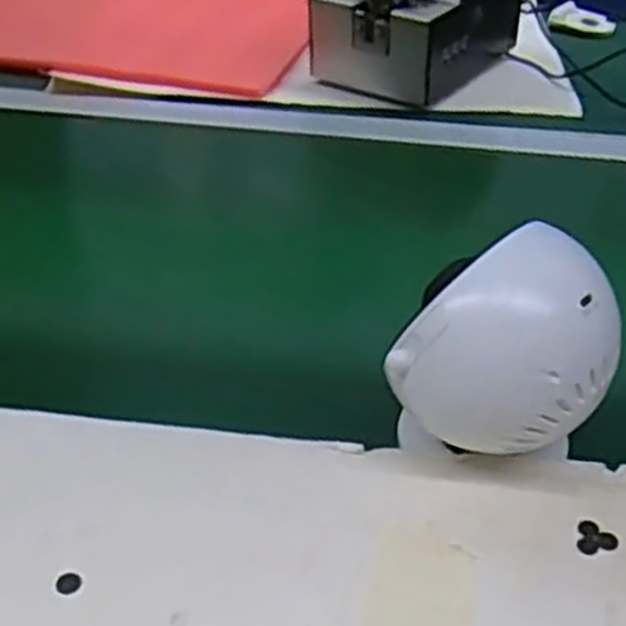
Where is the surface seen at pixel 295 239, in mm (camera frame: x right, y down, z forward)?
(-26, -108, 1329)

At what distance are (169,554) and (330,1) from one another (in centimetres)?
56.2

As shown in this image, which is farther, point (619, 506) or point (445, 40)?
point (445, 40)

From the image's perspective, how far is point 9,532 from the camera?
15.57 inches

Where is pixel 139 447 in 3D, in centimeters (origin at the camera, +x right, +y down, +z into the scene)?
(-8.5, 6.6, 43.3)

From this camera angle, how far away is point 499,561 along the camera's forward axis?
15.13 inches

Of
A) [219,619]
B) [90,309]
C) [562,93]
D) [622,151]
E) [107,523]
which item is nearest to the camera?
[219,619]

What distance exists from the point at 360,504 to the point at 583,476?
10.9 centimetres

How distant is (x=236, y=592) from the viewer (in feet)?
1.229

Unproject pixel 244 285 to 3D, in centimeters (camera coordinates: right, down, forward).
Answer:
(-10.2, -4.1, 134.2)

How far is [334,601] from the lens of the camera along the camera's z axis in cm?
37.0

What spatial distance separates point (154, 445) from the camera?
0.435 m

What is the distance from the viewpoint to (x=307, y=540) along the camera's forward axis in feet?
1.290

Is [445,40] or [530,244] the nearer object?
[530,244]

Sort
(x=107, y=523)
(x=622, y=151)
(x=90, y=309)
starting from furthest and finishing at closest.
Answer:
(x=90, y=309) → (x=622, y=151) → (x=107, y=523)

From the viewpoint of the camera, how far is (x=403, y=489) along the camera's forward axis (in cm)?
41.5

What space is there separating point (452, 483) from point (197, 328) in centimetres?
95.4

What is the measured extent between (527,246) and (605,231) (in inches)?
41.46

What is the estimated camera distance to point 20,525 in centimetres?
39.8

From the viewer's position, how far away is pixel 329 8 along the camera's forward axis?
0.798 meters

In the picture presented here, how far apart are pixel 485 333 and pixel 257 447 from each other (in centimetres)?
13.5

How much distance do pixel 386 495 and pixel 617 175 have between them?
1.044m
